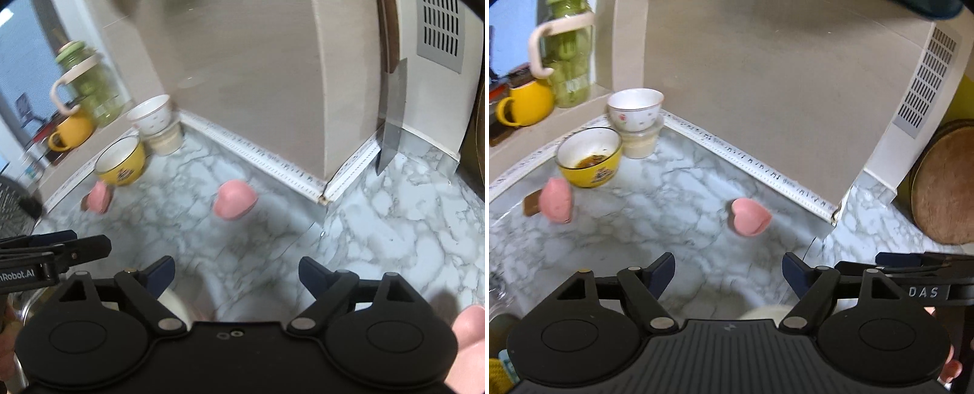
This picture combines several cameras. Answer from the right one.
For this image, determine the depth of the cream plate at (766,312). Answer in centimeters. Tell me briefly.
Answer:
The depth of the cream plate at (766,312) is 28.8 cm.
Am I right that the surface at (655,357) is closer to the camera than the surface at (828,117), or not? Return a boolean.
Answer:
True
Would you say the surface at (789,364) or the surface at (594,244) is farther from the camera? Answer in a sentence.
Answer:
Of the surface at (789,364) and the surface at (594,244), the more remote from the camera is the surface at (594,244).
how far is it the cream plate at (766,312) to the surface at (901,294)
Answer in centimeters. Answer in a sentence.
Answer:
Going straight from the cream plate at (766,312) to the surface at (901,294) covers 25.4 cm.
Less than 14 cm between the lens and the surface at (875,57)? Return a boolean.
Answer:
False
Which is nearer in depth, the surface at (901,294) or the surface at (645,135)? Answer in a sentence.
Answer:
Looking at the surface at (901,294) and the surface at (645,135), the camera sits closer to the surface at (901,294).
